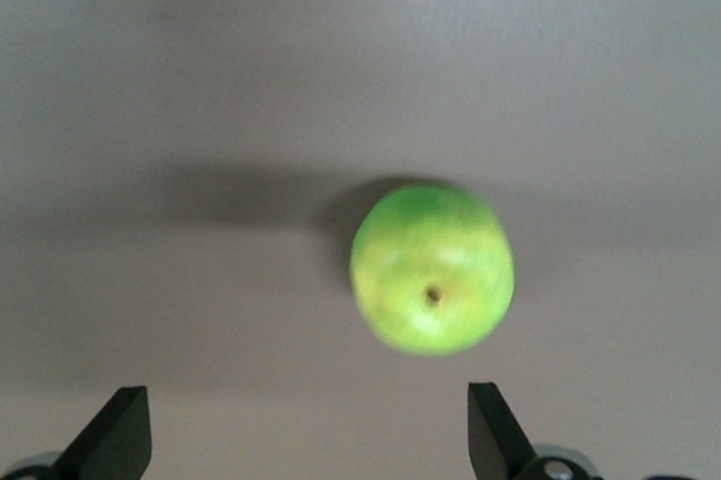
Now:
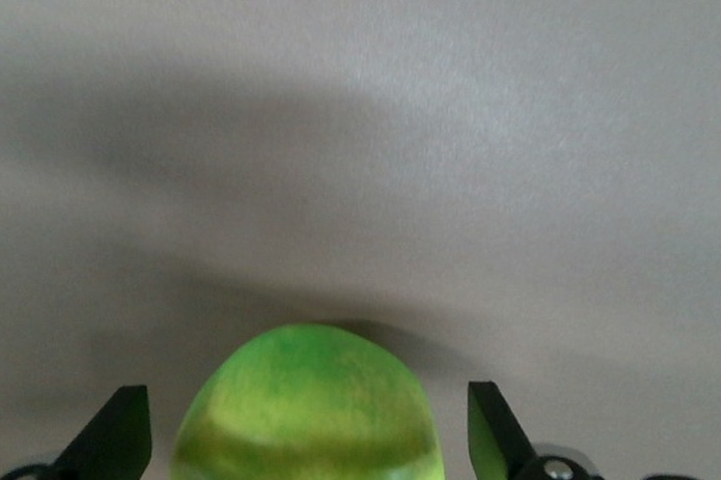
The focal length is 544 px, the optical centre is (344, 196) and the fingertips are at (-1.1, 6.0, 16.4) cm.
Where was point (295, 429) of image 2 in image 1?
[426, 236]
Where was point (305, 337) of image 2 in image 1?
[415, 192]
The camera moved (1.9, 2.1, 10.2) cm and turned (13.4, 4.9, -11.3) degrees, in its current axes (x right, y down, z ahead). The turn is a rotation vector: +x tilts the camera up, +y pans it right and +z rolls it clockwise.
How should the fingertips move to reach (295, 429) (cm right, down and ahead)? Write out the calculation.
Match in image 1: (426, 236)
Lens distortion: small
Without the rotation = (426, 236) rotated by (-13.4, -4.9, 11.3) degrees = (359, 379)
Parallax in x = 359 - 295 = 64 px
Pixels from centre = 359 - 344 = 15 px
Depth = (focal length × move right - pixels from centre × move ahead) / parallax = (544 × 1.9 - 15 × 10.2) / 64 = (1033.6 - 153) / 64 = 880.6 / 64 = 13.8 cm
Right of the camera = (x - centre x) × depth / focal length = (295 - 344) × 13.8 / 544 = -1.2 cm
Down from the camera = (y - centre y) × depth / focal length = (429 - 196) × 13.8 / 544 = 5.9 cm
From the fingertips = (right, down, depth) - fingertips = (-1.2, 5.9, 13.8) - (-1.1, 6.0, 16.4) = (-0.1, -0.1, -2.6) cm
Between the fingers? maybe
